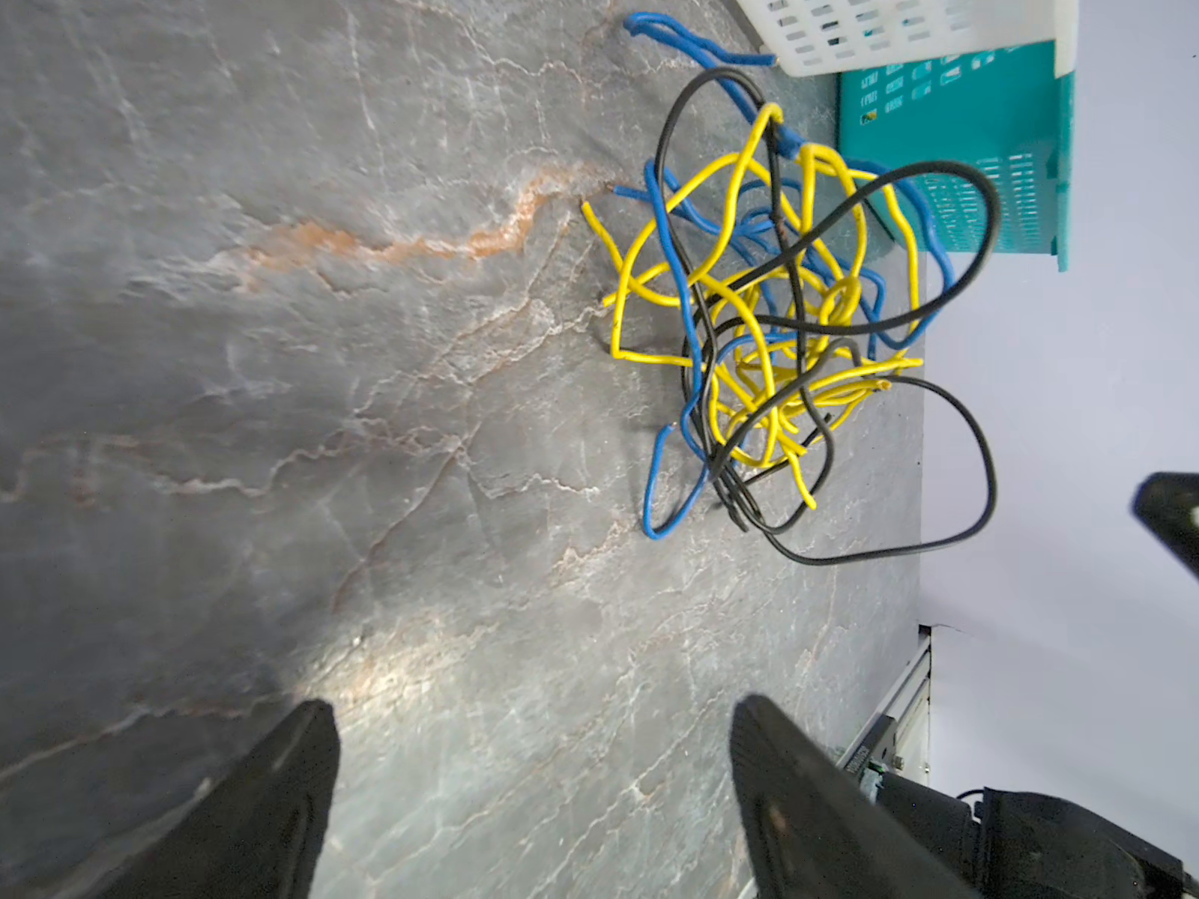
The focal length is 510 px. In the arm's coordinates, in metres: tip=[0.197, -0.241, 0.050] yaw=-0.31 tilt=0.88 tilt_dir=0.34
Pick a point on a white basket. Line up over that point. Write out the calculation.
White basket: pixel (823, 35)
Where the gripper would land: (408, 671)
Offset right in the picture ≈ 0.178 m
Offset up in the picture ≈ 0.219 m
Picture right, in the arm's axes = (cos(yaw), sin(yaw)) = (cos(-0.31), sin(-0.31)) = (0.952, -0.305)
Picture up, in the arm's axes = (-sin(yaw), cos(yaw)) = (0.305, 0.952)
Move = offset right × picture right + offset up × picture up = 0.178 × (0.952, -0.305) + 0.219 × (0.305, 0.952) = (0.236, 0.154) m
Goal = tip + move = (0.197, -0.241) + (0.236, 0.154) = (0.433, -0.087) m
Distance to move = √(0.236² + 0.154²) = 0.282 m
Lined up before the move (within 0.02 m)? 0.282 ≥ 0.02, so no
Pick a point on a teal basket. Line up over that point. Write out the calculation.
Teal basket: pixel (982, 110)
Where the gripper would land: (408, 671)
Offset right in the picture ≈ 0.286 m
Offset up in the picture ≈ 0.215 m
Picture right, in the arm's axes = (cos(yaw), sin(yaw)) = (cos(-0.31), sin(-0.31)) = (0.952, -0.305)
Picture up, in the arm's axes = (-sin(yaw), cos(yaw)) = (0.305, 0.952)
Move = offset right × picture right + offset up × picture up = 0.286 × (0.952, -0.305) + 0.215 × (0.305, 0.952) = (0.338, 0.117) m
Goal = tip + move = (0.197, -0.241) + (0.338, 0.117) = (0.535, -0.124) m
Distance to move = √(0.338² + 0.117²) = 0.358 m
Lined up before the move (within 0.02 m)? 0.358 ≥ 0.02, so no
